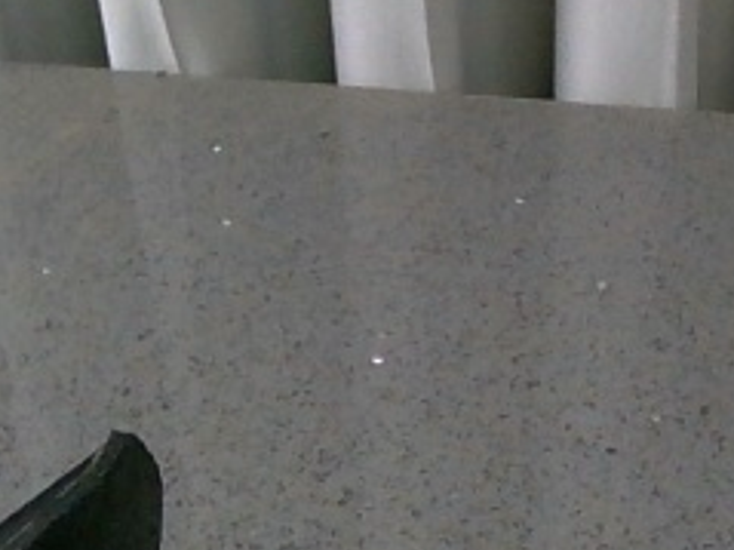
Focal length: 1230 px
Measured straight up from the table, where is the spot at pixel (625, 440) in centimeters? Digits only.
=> 0.0
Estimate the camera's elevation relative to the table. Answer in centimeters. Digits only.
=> 30.9
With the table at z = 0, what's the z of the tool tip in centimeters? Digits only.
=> 23.8
